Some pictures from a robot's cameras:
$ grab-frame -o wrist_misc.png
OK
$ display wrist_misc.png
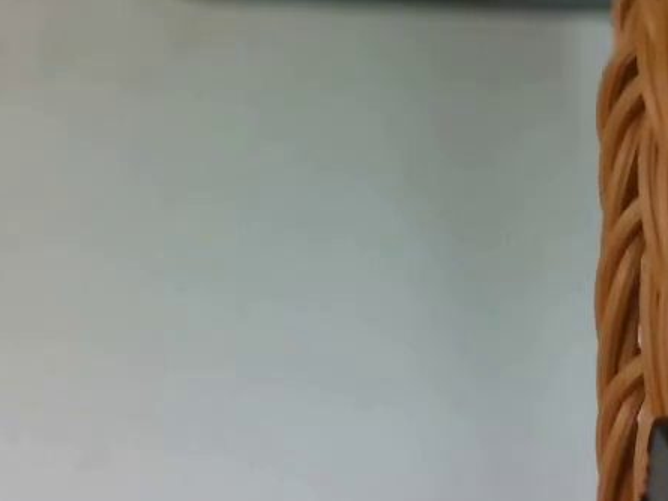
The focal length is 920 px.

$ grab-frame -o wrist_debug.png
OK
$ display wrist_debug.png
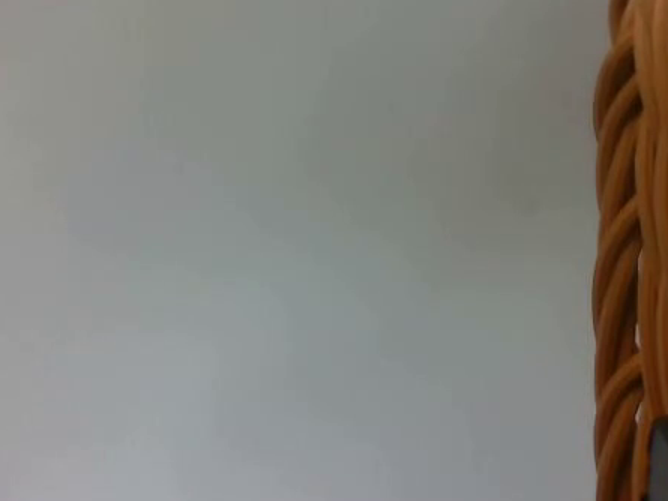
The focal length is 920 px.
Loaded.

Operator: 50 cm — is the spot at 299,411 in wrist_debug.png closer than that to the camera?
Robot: yes
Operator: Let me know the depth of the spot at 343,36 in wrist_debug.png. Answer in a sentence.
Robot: The spot at 343,36 in wrist_debug.png is at a depth of 30.0 cm.
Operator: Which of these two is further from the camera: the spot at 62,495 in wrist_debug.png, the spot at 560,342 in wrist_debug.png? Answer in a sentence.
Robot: Of the pair the spot at 62,495 in wrist_debug.png and the spot at 560,342 in wrist_debug.png, the one farther out is the spot at 560,342 in wrist_debug.png.
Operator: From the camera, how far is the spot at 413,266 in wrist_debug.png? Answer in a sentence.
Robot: The spot at 413,266 in wrist_debug.png has a depth from the camera of 31.7 cm.
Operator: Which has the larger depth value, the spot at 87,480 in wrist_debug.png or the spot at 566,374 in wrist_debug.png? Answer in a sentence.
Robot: Of the spot at 87,480 in wrist_debug.png and the spot at 566,374 in wrist_debug.png, the more remote from the camera is the spot at 566,374 in wrist_debug.png.
